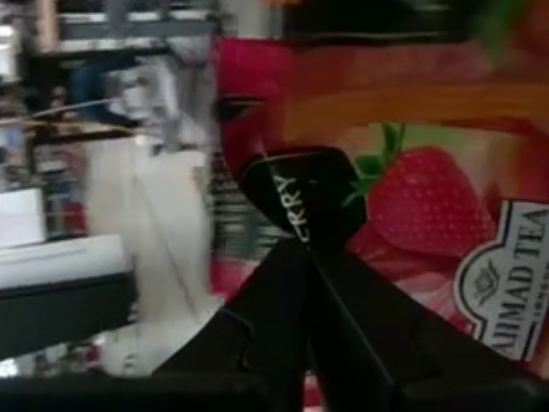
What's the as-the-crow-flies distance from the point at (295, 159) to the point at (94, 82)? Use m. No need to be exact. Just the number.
3.4

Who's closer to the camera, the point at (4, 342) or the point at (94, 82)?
point at (94, 82)

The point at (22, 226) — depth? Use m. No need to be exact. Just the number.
4.0

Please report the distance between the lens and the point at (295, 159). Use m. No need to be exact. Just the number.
0.1

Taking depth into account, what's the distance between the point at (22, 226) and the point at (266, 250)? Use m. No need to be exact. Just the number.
4.2

